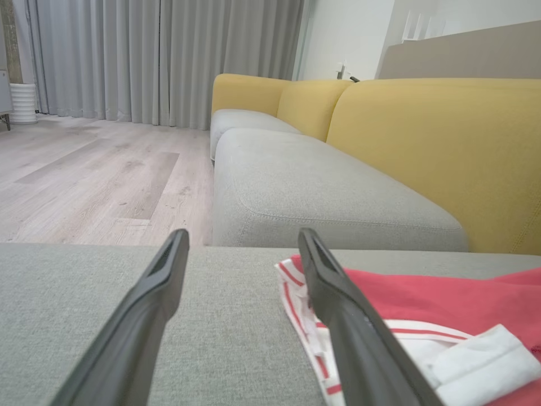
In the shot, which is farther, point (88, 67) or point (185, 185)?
point (88, 67)

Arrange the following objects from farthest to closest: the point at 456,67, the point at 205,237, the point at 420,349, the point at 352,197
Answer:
the point at 456,67, the point at 205,237, the point at 352,197, the point at 420,349

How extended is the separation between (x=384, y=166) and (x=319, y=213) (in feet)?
1.967

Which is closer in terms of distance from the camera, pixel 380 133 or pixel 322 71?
pixel 380 133

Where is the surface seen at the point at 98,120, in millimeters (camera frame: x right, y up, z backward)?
(-1962, 954, -2987)

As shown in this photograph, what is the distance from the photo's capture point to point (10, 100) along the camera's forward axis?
2.003 metres

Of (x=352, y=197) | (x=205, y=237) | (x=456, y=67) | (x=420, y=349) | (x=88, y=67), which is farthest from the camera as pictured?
(x=88, y=67)

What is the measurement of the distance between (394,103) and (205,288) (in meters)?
1.057

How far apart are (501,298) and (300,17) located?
3.676m

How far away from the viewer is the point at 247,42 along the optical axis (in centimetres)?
316.8

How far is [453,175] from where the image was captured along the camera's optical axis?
775 millimetres

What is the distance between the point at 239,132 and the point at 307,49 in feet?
6.838

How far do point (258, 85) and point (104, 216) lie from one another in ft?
6.592

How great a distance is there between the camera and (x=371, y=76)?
1769mm

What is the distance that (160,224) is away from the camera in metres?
1.086

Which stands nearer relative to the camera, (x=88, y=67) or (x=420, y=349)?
(x=420, y=349)

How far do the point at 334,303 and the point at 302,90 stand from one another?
2.106 m

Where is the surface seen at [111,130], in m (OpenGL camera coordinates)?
(-1.564, 0.718, -2.581)

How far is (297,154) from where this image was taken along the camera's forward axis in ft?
3.031

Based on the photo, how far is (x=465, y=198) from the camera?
73.2 cm

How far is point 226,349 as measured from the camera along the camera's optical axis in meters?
0.188

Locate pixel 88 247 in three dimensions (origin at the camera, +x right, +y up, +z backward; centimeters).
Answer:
(-21.3, -5.2, -29.9)

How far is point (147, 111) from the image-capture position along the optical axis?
10.423 ft
